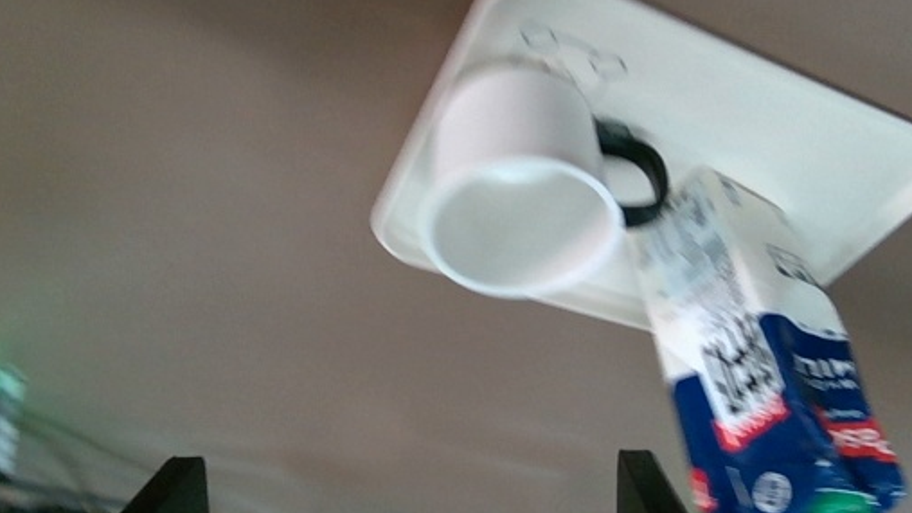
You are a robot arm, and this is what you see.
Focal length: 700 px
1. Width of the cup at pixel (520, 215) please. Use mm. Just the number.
114
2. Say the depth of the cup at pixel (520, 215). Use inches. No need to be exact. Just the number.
16
